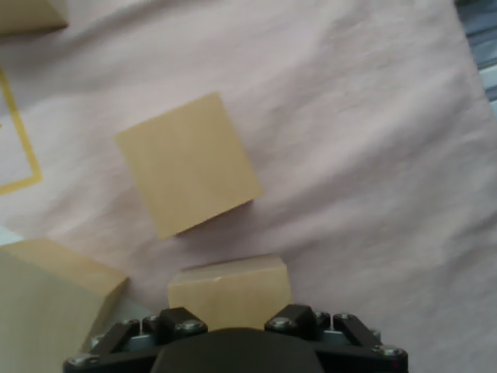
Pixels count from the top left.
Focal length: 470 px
viewer distance to the top block at (182, 148) (cm) = 24
the top block at (182, 148) breadth (cm) = 6
